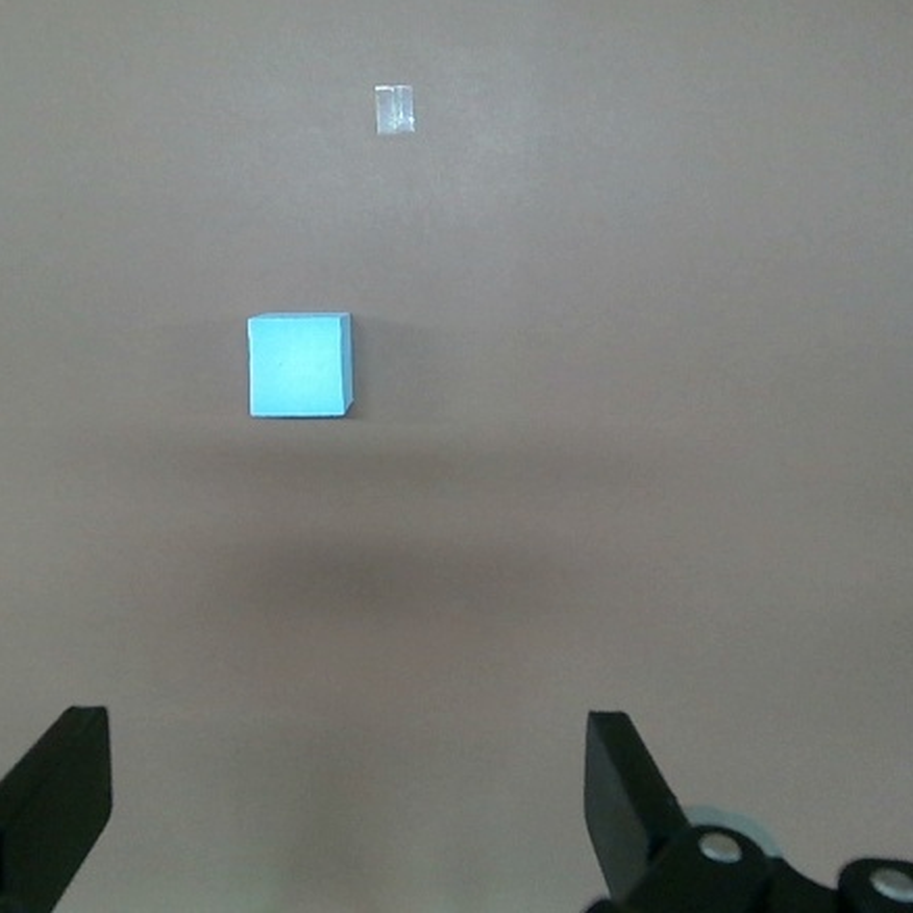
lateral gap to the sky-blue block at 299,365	left by 5.5cm
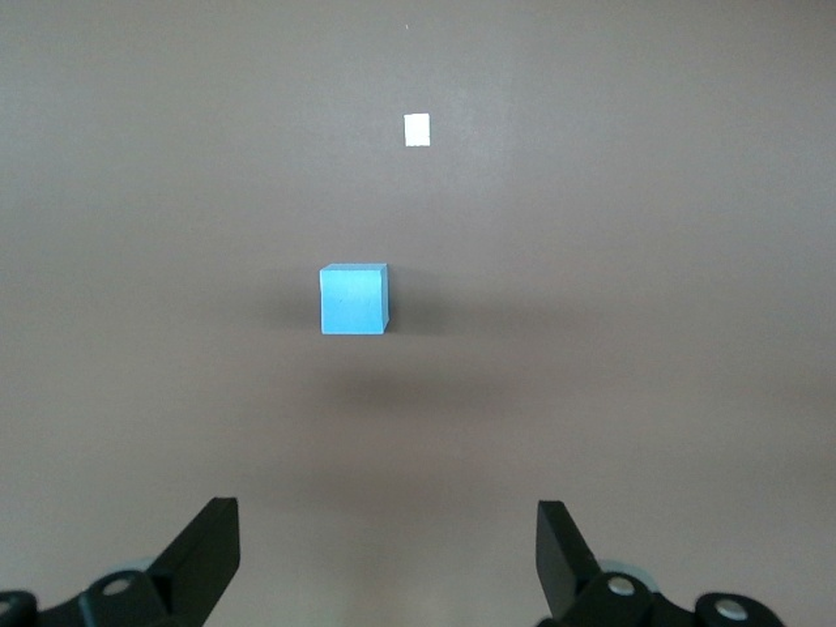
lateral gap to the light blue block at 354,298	left by 5.4cm
